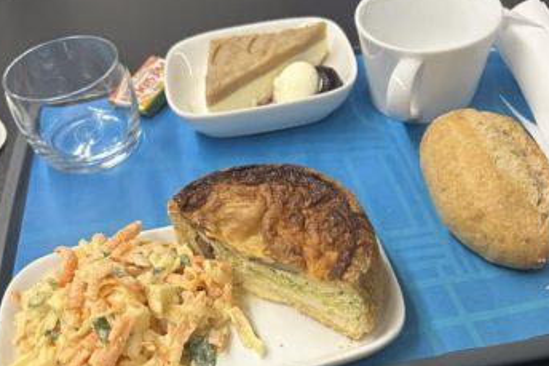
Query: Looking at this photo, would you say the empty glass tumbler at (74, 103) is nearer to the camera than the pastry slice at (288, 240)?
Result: no
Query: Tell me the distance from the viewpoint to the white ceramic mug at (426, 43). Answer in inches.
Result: About 22.1 in from the camera.
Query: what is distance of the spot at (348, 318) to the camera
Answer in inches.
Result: The camera is 17.6 in from the spot at (348, 318).
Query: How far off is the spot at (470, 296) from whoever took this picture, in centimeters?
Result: Looks like 46.2 cm.
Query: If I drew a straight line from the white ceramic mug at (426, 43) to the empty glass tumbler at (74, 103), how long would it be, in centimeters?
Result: 21.3 cm or so.
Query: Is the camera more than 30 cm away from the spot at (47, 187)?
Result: yes
